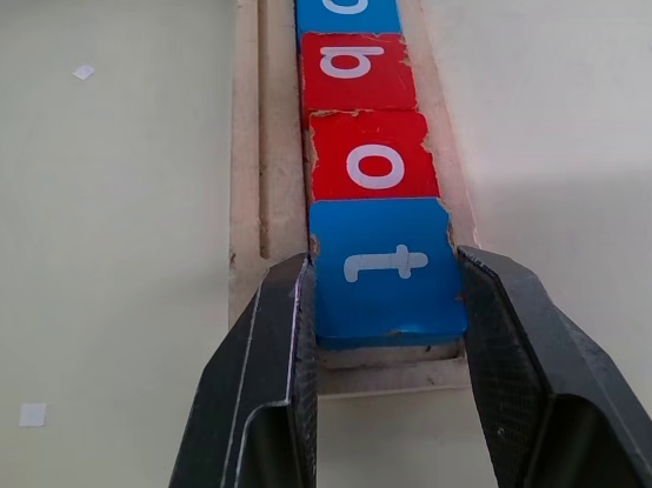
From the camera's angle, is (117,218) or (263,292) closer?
(263,292)

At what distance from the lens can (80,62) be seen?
0.14 metres

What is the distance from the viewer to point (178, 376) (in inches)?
4.01

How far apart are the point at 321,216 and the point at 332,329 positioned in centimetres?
2.5

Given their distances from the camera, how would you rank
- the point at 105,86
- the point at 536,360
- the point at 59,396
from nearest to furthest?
the point at 536,360, the point at 59,396, the point at 105,86

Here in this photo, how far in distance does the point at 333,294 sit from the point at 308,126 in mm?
44

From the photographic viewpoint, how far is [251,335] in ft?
0.23

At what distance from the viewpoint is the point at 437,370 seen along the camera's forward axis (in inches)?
3.99

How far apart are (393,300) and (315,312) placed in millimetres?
15

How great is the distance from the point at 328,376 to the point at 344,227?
0.107 feet

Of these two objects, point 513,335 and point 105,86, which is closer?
point 513,335

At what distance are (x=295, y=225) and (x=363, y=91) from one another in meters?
0.04

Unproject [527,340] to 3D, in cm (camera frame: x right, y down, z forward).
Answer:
(2.8, 1.3, 6.4)

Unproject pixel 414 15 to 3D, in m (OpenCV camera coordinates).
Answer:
(0.030, -0.077, 0.154)

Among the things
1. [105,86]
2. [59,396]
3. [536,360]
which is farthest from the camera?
[105,86]

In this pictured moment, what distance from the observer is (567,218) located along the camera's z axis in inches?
4.84

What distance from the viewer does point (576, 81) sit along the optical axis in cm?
14.6

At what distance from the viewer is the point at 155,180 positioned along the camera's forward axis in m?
0.12

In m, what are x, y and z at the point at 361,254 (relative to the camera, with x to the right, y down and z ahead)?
(0.008, 0.002, 0.096)

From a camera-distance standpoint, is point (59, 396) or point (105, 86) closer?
point (59, 396)

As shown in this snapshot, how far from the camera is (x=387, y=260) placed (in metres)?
0.10

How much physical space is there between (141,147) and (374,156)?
65mm

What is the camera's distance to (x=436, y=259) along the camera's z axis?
9.6 cm
